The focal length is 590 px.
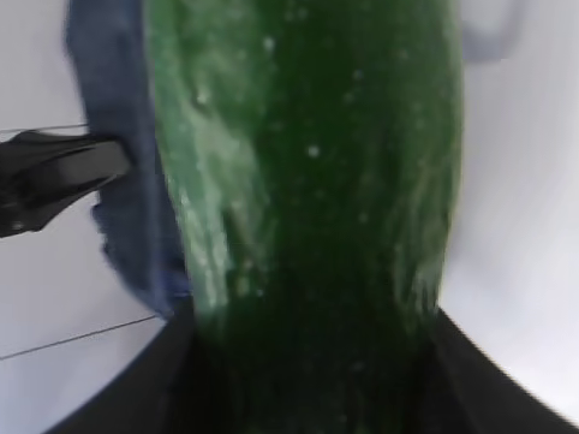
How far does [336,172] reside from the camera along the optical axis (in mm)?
77

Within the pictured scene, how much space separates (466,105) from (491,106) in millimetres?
17

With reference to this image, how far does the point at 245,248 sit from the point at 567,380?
0.961ft

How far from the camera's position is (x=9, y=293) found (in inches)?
39.68

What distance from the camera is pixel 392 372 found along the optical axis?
9.1 cm

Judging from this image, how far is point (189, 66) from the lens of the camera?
0.075 meters

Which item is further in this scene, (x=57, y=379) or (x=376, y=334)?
(x=57, y=379)

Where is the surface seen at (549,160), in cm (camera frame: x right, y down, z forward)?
(13.4, -2.9, 30.0)

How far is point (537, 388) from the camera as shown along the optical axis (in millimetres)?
332

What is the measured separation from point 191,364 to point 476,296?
295 millimetres

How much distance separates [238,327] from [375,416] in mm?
26

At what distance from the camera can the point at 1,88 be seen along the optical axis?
839 millimetres

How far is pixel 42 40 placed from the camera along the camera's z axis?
84.8cm

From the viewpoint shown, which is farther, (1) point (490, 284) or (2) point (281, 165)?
(1) point (490, 284)

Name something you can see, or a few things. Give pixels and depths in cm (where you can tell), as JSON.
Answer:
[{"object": "bag", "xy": [123, 124]}, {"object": "cucumber", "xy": [310, 185], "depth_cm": 7.7}]

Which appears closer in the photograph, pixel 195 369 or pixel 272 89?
pixel 272 89

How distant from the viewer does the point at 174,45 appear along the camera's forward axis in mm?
76

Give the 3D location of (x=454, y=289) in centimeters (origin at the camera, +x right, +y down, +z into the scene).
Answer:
(10.5, 4.6, 37.1)
